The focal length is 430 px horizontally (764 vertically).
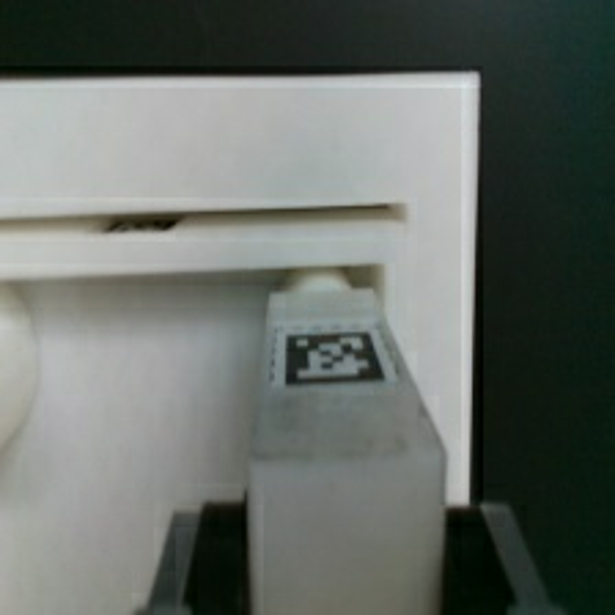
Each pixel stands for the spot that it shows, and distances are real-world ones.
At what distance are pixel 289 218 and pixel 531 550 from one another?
12.0 centimetres

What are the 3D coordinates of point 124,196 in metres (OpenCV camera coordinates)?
(-0.051, -0.016, 0.119)

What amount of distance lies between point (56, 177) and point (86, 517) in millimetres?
77

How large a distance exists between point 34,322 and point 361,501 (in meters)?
0.134

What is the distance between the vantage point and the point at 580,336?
0.515ft

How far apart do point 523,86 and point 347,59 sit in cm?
5.9

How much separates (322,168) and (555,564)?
12.9cm

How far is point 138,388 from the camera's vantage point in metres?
0.154

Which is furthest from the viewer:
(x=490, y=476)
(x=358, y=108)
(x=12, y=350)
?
(x=490, y=476)

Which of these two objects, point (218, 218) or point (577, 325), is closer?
point (218, 218)

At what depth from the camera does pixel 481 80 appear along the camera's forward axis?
0.146 m

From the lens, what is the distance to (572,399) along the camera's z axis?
15.9 cm

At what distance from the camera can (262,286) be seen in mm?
150

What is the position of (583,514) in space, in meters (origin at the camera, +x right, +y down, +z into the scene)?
(0.103, 0.045, 0.165)

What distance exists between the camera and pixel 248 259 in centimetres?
12.3

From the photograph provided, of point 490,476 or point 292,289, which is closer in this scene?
point 292,289

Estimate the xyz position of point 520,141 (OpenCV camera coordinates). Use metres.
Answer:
(0.071, -0.031, 0.149)

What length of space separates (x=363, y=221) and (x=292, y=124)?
2.5 cm

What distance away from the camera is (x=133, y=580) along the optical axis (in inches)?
6.41

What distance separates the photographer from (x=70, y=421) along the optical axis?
0.155 meters

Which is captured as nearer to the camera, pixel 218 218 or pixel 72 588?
pixel 218 218

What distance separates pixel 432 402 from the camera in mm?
127

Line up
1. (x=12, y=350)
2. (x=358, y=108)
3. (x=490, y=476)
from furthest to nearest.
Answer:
(x=490, y=476) → (x=12, y=350) → (x=358, y=108)
